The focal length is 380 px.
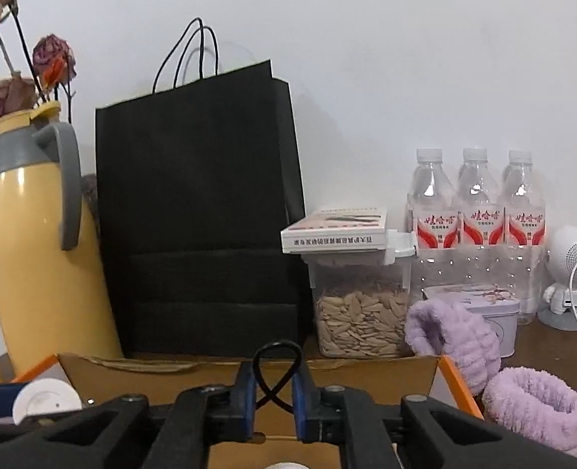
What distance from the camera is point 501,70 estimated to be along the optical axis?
42.4cm

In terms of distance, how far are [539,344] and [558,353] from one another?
31 mm

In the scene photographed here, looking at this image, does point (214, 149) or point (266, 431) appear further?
point (214, 149)

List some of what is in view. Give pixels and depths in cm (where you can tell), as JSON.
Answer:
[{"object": "black cable", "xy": [273, 353]}, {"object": "box", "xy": [192, 375], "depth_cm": 26.5}, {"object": "white disc", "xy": [46, 404], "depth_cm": 14.6}]

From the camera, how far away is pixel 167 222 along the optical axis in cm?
43.7

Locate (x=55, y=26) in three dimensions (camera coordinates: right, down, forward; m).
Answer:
(-0.434, -0.419, 0.538)

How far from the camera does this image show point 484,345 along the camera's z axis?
0.276 m

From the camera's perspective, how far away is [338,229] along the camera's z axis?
0.344m

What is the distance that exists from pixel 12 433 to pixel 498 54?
0.604 meters

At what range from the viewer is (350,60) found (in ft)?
1.531

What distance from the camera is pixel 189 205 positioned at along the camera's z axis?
426mm

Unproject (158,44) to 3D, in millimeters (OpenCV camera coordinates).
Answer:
(-197, -305, 511)

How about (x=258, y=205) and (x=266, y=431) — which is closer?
(x=266, y=431)

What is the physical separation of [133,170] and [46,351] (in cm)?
24.1

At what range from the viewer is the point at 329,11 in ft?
1.503

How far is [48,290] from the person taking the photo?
0.315 meters

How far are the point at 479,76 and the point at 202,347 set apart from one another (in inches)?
20.13

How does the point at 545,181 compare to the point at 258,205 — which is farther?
the point at 545,181
